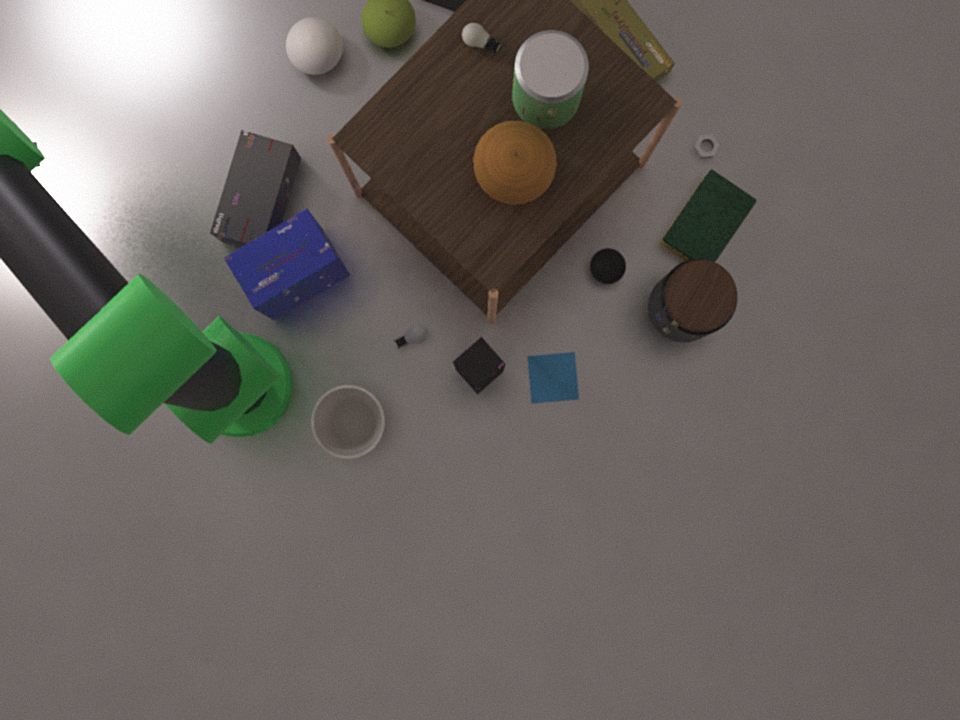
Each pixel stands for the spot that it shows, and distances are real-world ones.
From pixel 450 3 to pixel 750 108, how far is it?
382mm

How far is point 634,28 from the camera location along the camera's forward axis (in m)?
1.728

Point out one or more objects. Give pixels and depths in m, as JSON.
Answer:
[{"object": "tile", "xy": [553, 377], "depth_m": 1.740}, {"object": "nut", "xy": [711, 142], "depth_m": 1.754}]

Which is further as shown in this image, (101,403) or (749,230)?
(749,230)

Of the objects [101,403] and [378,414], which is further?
[378,414]

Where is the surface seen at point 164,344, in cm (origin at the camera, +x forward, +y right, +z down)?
(120.0, -25.8, -1.3)

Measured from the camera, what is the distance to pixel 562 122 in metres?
1.414

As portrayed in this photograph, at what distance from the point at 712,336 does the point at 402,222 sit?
39.3 centimetres

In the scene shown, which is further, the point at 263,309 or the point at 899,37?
the point at 899,37

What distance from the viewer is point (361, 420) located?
5.707ft

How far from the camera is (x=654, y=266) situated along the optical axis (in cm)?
175.3

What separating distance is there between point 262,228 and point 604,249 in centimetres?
39.8

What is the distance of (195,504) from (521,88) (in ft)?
2.292

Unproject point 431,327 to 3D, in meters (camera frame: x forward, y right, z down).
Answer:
(1.749, -0.058, -0.039)

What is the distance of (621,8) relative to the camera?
172.9 centimetres

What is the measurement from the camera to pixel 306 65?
171.5 cm

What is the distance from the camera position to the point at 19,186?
129.5cm

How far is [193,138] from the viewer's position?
1.762 m
